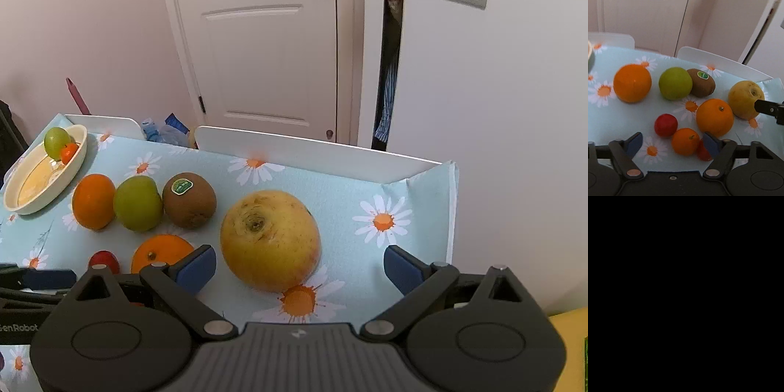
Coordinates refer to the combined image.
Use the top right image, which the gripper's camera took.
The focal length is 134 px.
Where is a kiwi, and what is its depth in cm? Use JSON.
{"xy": [702, 83], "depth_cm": 22.2}
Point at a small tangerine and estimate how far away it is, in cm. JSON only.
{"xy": [685, 141], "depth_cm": 15.9}
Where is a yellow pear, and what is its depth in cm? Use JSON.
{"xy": [745, 99], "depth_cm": 20.2}
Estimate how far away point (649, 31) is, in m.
1.09
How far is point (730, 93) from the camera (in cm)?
23.4
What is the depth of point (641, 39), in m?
1.17
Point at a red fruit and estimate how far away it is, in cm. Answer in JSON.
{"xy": [665, 125], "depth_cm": 17.2}
